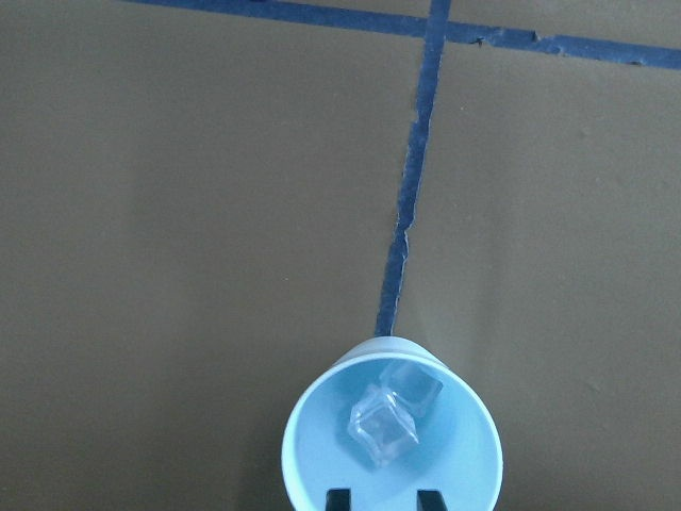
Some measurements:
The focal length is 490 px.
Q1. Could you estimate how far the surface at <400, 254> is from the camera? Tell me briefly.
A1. Roughly 25.1 cm.

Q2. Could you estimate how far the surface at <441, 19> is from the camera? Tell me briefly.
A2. Roughly 24.5 cm.

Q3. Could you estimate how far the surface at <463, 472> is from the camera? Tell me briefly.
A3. Roughly 19.7 cm.

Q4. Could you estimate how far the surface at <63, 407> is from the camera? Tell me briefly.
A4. Roughly 27.2 cm.

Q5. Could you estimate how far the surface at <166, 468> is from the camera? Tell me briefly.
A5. Roughly 26.7 cm.

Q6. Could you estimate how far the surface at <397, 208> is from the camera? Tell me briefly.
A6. Roughly 25.0 cm.

